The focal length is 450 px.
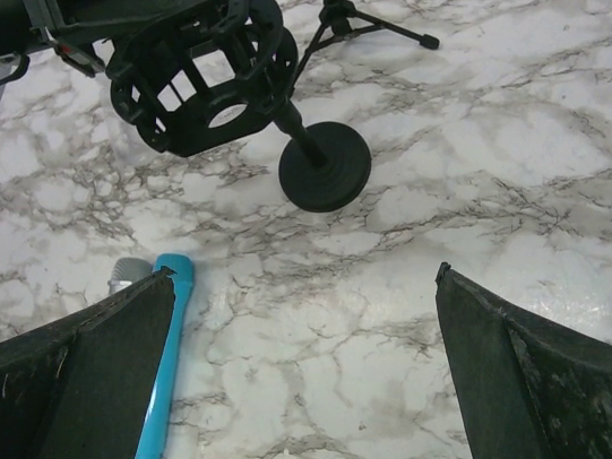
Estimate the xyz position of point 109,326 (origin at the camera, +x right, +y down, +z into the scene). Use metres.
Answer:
(-0.045, 0.022, 0.104)

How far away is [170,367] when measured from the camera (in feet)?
1.636

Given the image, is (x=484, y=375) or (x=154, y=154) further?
(x=154, y=154)

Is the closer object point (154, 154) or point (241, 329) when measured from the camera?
point (241, 329)

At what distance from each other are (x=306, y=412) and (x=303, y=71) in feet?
1.334

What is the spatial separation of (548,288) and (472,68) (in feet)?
0.836

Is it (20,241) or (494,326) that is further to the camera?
(20,241)

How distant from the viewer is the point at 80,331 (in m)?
0.095

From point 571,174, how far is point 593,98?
85 millimetres

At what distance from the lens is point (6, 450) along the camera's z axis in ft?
0.234

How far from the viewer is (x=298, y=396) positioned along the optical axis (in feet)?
1.510

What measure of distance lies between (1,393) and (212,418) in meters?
0.457

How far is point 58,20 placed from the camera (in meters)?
0.249

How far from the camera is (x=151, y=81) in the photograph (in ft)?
0.872

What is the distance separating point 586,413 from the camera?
0.064 metres

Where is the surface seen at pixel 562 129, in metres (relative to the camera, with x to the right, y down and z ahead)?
(0.260, -0.101, 0.436)

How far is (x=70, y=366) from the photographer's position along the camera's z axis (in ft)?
0.291
